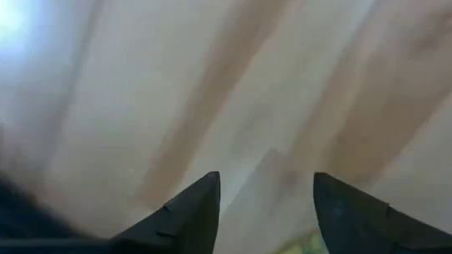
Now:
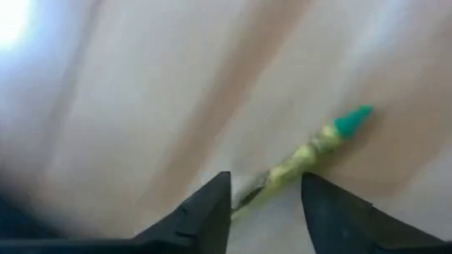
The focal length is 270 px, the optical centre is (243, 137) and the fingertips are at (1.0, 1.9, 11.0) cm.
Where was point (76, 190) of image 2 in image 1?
[72, 190]
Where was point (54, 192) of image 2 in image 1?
[52, 192]
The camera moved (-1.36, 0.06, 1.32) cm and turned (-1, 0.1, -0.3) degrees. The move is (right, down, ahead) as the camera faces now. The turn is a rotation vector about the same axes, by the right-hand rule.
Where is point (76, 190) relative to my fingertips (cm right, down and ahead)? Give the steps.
In image 1: (72, 190)
Lens distortion: small
Corrected for the turn = (72, 190) rotated by (1, -0.1, 0.3) degrees = (72, 184)
Shift in y = 184 − 190 = -6 px, too small to triangulate
Depth by eye ≈ 14.5 cm
Right of the camera = (x − centre x) × depth ÷ focal length = (76 − 243) × 14.5 ÷ 270 = -9.0 cm
Down from the camera = (y − centre y) × depth ÷ focal length = (190 − 137) × 14.5 ÷ 270 = 2.8 cm
From the fingertips = (right, down, depth) − fingertips = (-9.0, 2.8, 14.5) − (1.0, 1.9, 11.0) = (-10.0, 0.9, 3.5) cm
Would closing now pinch that exact spot? no
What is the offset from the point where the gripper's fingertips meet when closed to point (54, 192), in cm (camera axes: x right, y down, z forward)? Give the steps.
In image 1: (52, 192)
Lens distortion: small
Corrected for the turn = (52, 192) rotated by (1, -0.1, 0.3) degrees = (52, 186)
Shift in y = 186 − 192 = -6 px, too small to triangulate
Depth by eye ≈ 14.9 cm
Right of the camera ≈ -10.6 cm
Down from the camera ≈ 3.1 cm
From the fingertips = (right, down, depth) − fingertips = (-10.6, 3.1, 14.9) − (1.0, 1.9, 11.0) = (-11.6, 1.2, 3.9) cm
Would closing now pinch that exact spot? no
